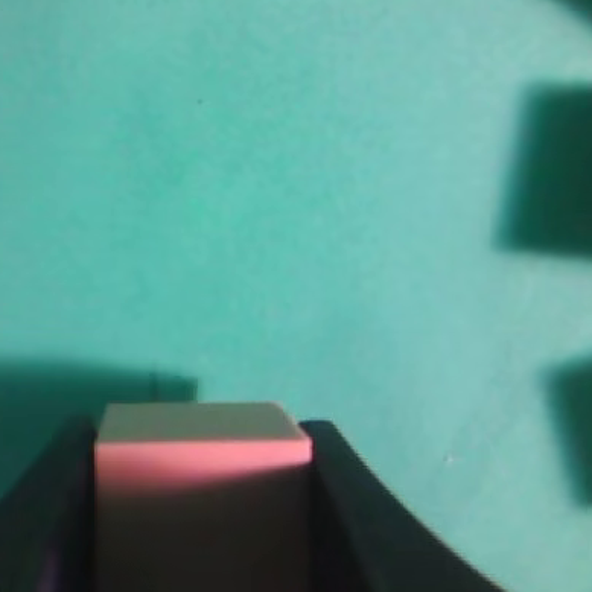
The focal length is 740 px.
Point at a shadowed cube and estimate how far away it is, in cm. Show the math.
Pixel: (203, 484)
Edge pixels: (98, 523), (306, 523)
Span in pixels = 306 - 98 = 208 px
True span: about 2.8 cm
Depth = focal length * true span / span in pixels = 740 * 2.8 / 208 = 10.0 cm
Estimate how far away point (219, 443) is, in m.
0.101
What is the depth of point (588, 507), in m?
0.147
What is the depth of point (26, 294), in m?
0.141
